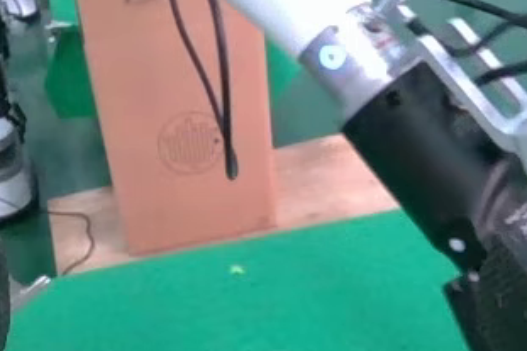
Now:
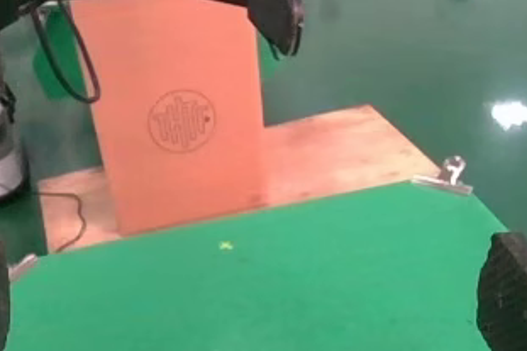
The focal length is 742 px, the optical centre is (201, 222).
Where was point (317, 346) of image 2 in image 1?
out of view
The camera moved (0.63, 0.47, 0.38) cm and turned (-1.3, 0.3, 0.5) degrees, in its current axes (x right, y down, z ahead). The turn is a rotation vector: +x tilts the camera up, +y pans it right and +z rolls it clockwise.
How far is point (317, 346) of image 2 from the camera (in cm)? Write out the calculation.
In image 1: out of view, so can't triangulate
Depth by eye ≈ 71.1 cm
